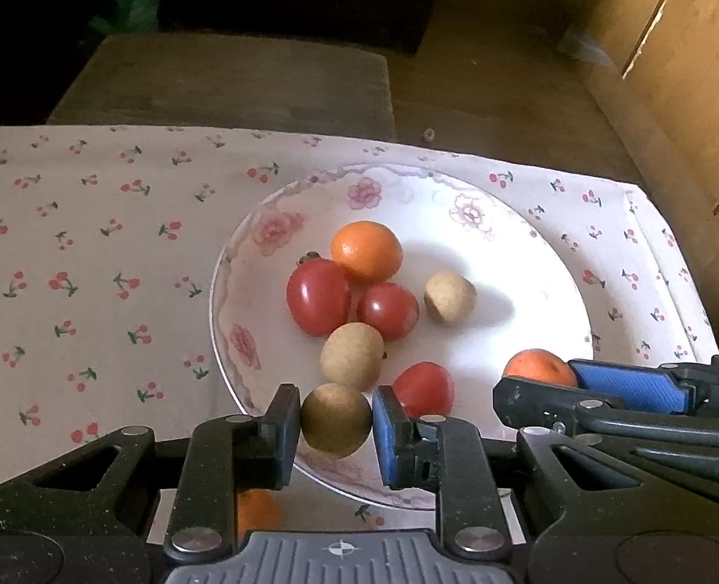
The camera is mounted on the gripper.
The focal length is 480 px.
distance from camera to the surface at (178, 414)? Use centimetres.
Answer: 20.2 cm
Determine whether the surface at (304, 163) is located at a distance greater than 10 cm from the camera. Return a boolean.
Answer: true
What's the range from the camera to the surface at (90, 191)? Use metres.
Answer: 0.261 m
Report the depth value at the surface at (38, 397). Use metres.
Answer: 0.187 m
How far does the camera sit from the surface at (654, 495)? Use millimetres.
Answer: 64 mm
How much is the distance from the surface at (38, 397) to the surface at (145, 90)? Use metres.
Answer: 0.263 m
